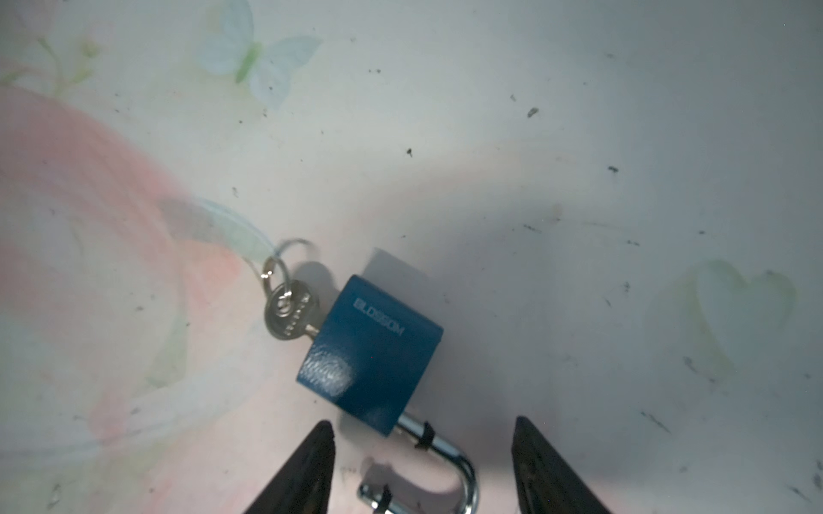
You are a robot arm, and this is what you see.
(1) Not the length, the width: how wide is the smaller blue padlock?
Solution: 33 mm.
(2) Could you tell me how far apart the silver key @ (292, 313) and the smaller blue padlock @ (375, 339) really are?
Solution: 35 mm.
